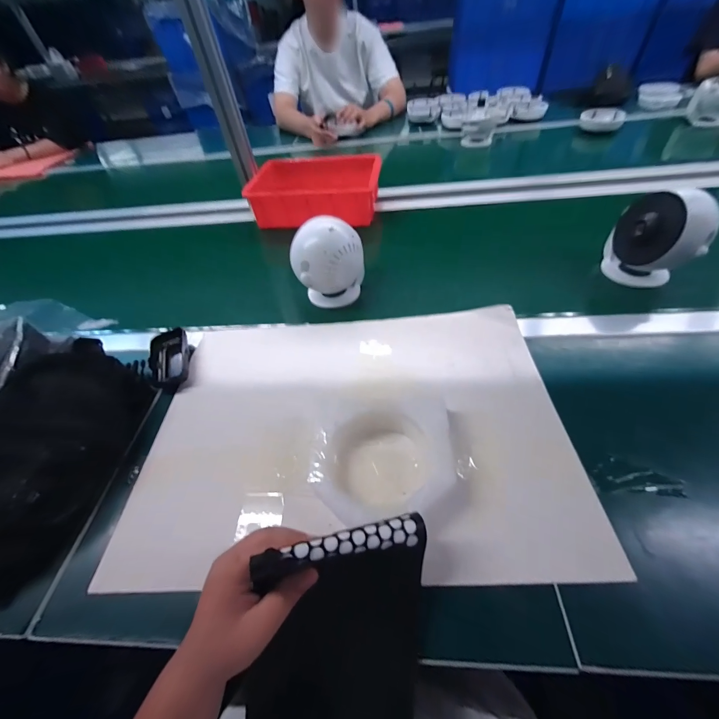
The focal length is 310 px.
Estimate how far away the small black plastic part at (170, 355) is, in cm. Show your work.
Edges: (172, 328), (172, 391)
Real span ~ 9.6 cm
Span in the image = 391 - 328 = 63 px
Depth = focal length * real span / span in the image = 310 * 9.6 / 63 = 47.2 cm
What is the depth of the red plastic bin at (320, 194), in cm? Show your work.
Edges: (242, 194), (378, 190)
Real span ~ 31.7 cm
Span in the image = sqrt((378 - 242)**2 + (194 - 190)**2) = 136 px
Depth = focal length * real span / span in the image = 310 * 31.7 / 136 = 72.3 cm
